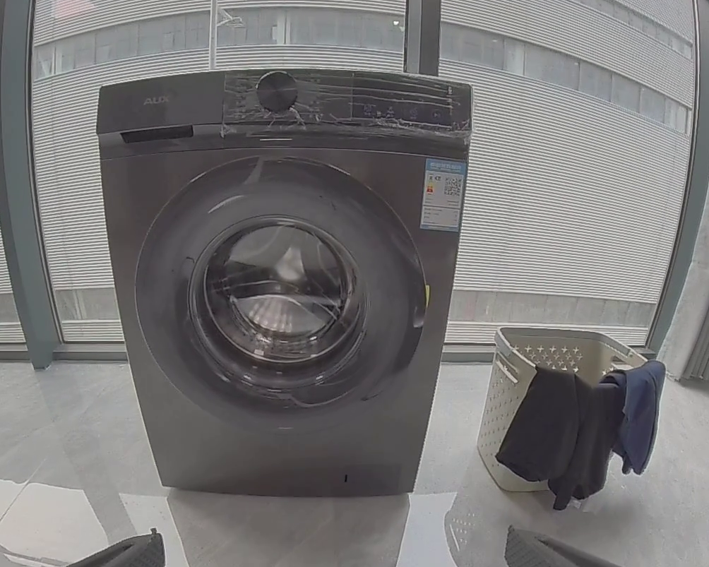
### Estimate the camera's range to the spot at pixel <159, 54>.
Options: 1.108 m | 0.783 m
1.108 m

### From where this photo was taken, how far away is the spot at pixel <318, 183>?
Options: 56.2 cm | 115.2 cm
56.2 cm

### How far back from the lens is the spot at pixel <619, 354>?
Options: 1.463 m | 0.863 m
0.863 m

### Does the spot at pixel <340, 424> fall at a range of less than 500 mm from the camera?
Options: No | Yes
No

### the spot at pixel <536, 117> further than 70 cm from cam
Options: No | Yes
Yes

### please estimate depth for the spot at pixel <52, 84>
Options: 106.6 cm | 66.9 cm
106.6 cm

